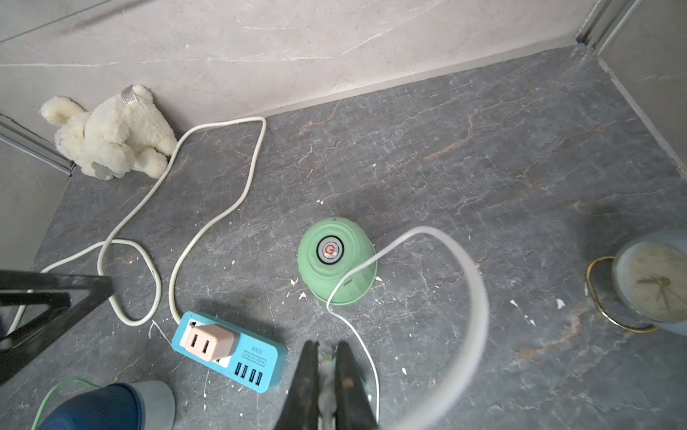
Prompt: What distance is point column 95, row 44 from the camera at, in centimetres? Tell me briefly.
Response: Point column 95, row 44 is at a depth of 40.2 centimetres.

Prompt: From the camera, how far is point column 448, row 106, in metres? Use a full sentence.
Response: The estimated depth of point column 448, row 106 from the camera is 0.425 metres.

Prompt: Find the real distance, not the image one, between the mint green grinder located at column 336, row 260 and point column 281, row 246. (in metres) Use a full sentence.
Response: Taking depth into account, the mint green grinder located at column 336, row 260 and point column 281, row 246 are 0.168 metres apart.

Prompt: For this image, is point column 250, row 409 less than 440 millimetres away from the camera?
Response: yes

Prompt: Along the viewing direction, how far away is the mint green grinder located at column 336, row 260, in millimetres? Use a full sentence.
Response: The distance from the camera to the mint green grinder located at column 336, row 260 is 245 millimetres.

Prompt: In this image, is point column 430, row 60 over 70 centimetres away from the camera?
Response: no

